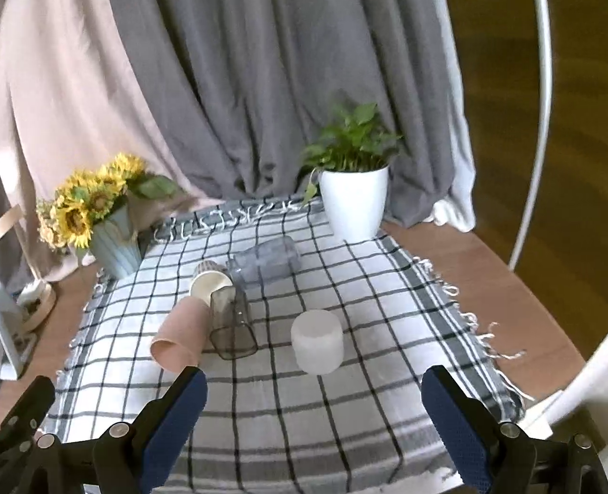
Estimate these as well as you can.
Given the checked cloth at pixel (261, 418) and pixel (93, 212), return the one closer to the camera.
checked cloth at pixel (261, 418)
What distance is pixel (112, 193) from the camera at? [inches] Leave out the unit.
18.8
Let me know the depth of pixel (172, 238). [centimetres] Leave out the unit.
71.1
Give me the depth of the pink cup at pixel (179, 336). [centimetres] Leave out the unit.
34.8
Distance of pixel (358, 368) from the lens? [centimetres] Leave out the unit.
34.8
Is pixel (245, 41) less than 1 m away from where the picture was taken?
yes
